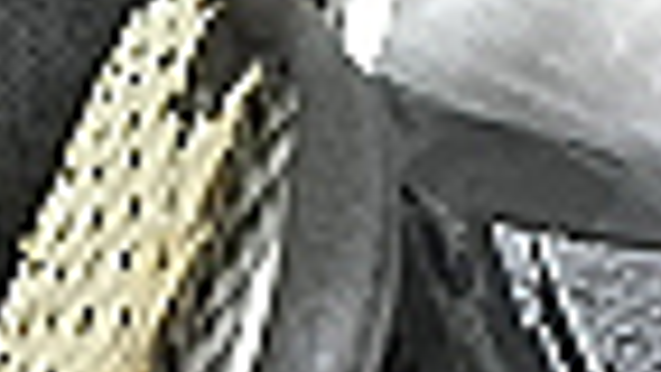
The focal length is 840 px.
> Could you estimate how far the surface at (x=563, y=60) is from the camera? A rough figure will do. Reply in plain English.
The image puts the surface at (x=563, y=60) at a depth of 25 centimetres.
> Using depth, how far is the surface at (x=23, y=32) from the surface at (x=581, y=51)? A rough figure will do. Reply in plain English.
As the crow flies, the surface at (x=23, y=32) to the surface at (x=581, y=51) is 19 centimetres.
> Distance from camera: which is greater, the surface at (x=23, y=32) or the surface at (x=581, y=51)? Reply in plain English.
Between the surface at (x=23, y=32) and the surface at (x=581, y=51), the one lying at greater depth is the surface at (x=23, y=32).
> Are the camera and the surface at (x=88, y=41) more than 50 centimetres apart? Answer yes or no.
No
